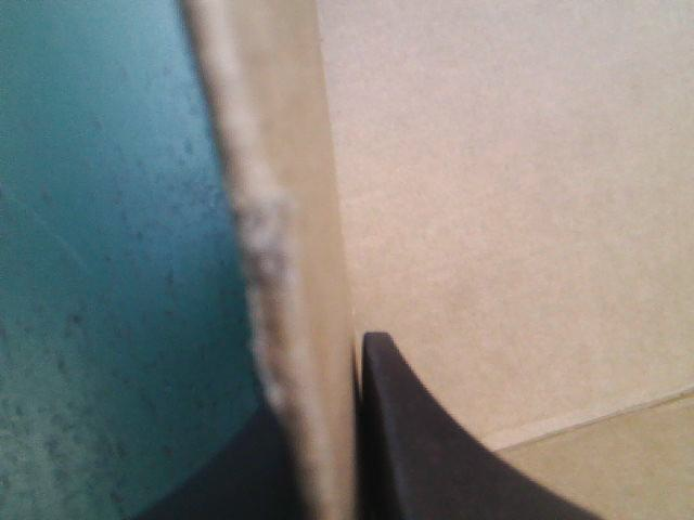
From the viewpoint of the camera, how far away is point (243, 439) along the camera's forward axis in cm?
7.8

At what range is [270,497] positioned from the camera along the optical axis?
0.062 metres

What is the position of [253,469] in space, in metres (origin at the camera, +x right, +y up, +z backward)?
(-0.011, -0.030, -0.069)

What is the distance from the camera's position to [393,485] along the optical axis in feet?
0.216

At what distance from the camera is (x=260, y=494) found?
6.3 cm

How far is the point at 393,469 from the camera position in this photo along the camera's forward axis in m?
0.069

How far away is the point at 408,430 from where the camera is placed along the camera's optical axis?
7.8 cm

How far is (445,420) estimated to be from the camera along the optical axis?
81mm

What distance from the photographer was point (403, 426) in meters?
0.079

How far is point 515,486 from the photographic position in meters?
0.063
